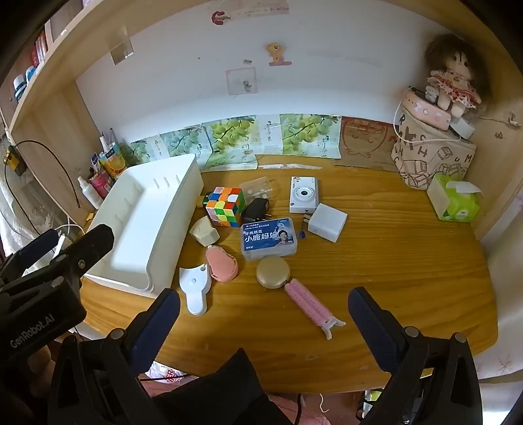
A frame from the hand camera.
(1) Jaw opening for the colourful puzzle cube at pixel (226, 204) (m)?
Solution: 0.068 m
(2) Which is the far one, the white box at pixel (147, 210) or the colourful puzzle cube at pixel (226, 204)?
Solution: The white box
